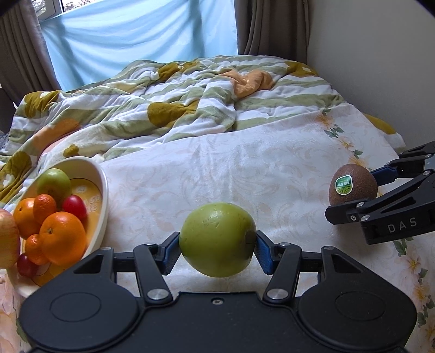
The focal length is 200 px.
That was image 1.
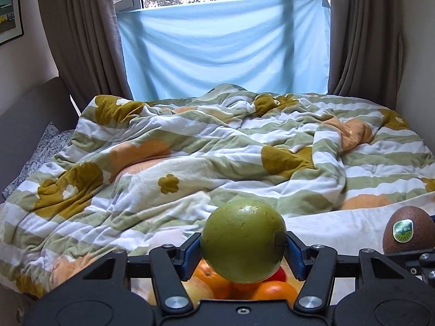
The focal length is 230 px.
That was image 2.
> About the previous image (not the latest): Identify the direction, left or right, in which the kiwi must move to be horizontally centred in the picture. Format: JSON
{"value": "left"}
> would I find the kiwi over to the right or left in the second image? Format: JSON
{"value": "right"}
